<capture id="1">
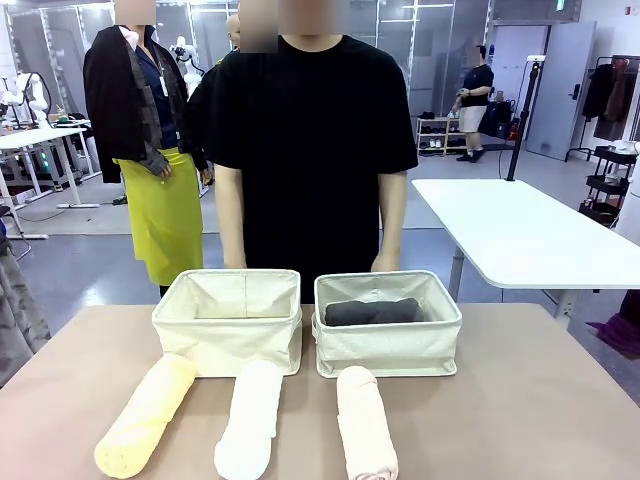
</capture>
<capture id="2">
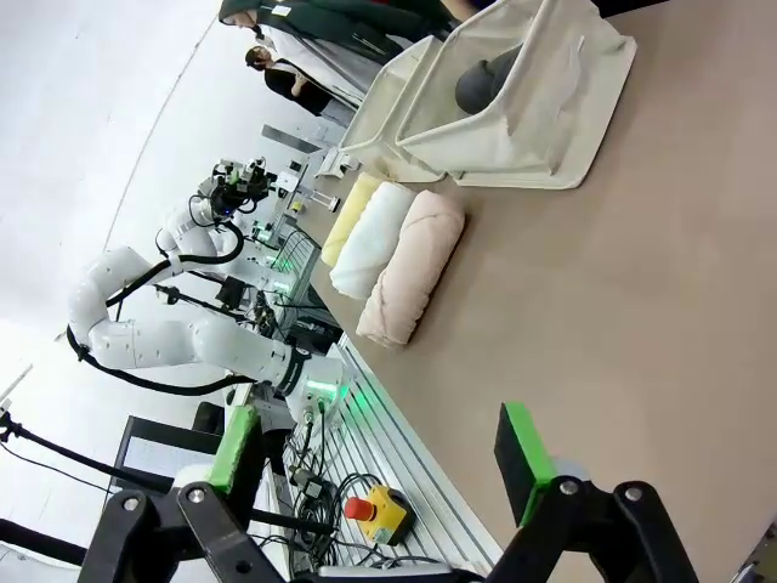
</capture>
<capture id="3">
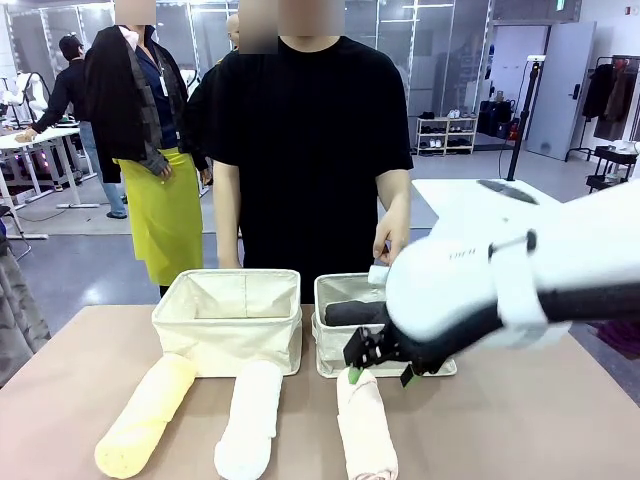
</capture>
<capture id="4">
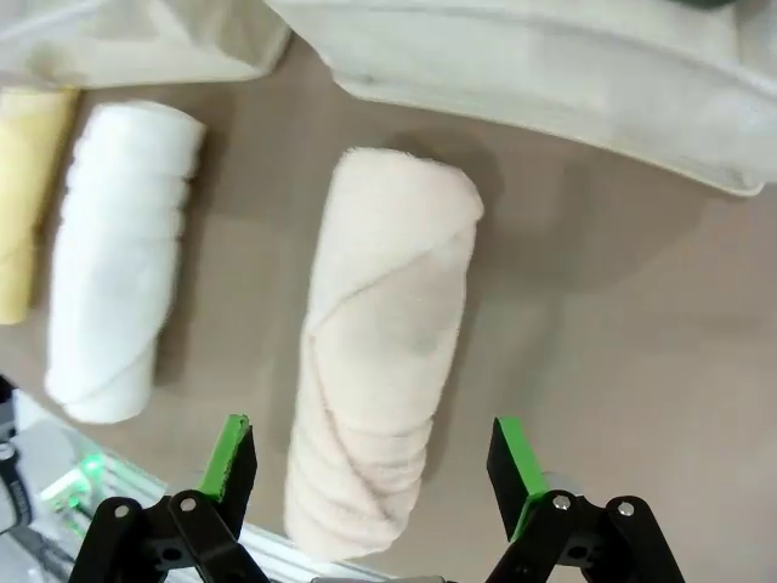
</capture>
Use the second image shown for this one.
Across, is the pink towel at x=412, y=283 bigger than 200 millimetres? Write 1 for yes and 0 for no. 0
